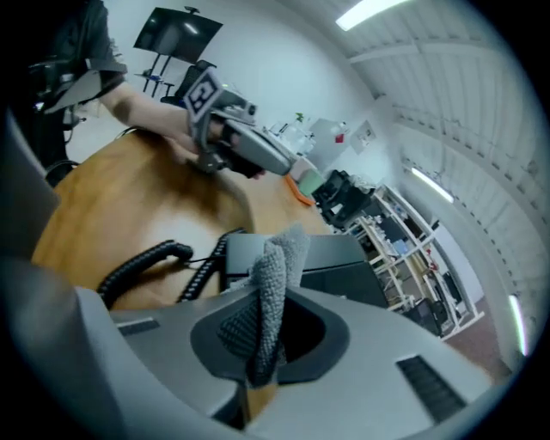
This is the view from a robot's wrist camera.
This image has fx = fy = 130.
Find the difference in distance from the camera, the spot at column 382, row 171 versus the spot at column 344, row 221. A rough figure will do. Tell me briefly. Roughly 1.0m.
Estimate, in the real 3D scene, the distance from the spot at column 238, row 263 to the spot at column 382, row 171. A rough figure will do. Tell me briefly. Looks like 3.9m.
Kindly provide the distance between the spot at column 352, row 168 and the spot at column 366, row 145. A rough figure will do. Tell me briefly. They're about 0.6m apart.
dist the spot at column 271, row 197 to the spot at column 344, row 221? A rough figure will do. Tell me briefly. ~1.7m
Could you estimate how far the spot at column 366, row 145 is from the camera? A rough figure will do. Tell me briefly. Close to 2.1m.
